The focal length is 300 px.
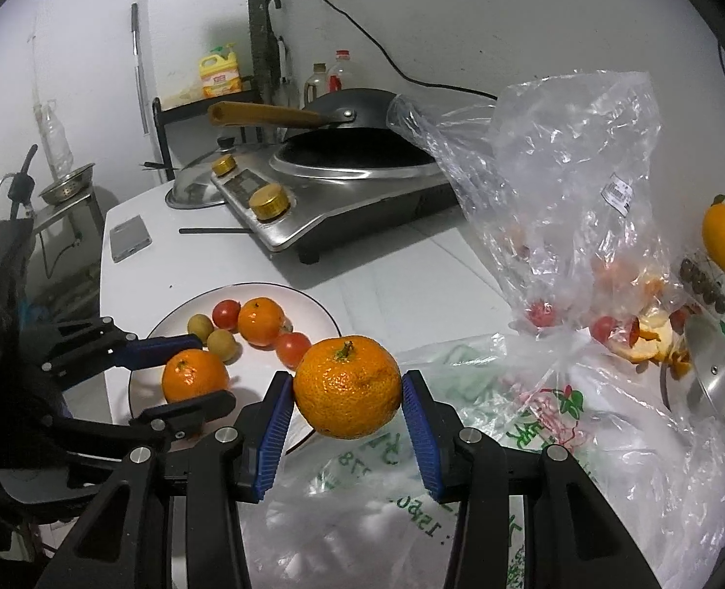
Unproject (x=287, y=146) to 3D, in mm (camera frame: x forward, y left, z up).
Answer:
(448, 122, 248)

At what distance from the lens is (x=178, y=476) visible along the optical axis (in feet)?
0.197

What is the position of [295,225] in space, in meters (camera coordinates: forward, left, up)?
(0.272, 0.062, 0.065)

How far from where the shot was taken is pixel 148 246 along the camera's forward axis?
400 millimetres

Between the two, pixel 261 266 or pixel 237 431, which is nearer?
pixel 237 431

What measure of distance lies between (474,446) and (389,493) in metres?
0.124

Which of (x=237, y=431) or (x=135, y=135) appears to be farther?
(x=135, y=135)

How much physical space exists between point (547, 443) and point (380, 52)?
81.5cm

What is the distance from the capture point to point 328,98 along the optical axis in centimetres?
44.0

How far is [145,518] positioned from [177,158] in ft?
4.316

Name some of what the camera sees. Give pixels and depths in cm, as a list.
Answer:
- printed bag (522, 433): 18.4 cm

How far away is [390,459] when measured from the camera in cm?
17.8

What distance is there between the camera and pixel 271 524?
0.450ft

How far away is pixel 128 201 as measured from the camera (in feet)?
1.943

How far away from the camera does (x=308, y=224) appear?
0.268m

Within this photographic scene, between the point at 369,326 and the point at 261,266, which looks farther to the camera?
the point at 261,266

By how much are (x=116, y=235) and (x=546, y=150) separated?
664 mm

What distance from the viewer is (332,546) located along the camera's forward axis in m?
0.133
